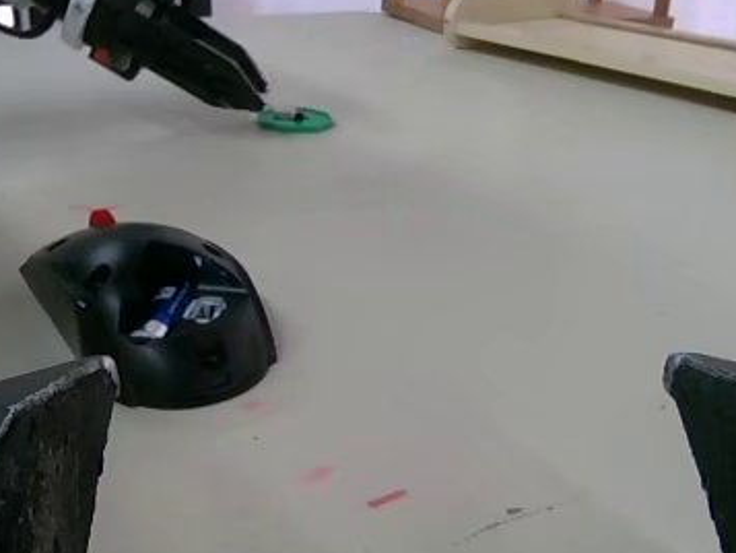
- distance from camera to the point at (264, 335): 10.1 inches
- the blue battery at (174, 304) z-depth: 9.6 inches
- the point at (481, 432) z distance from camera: 9.2 inches
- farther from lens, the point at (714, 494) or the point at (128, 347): the point at (128, 347)
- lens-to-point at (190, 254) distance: 10.1 inches
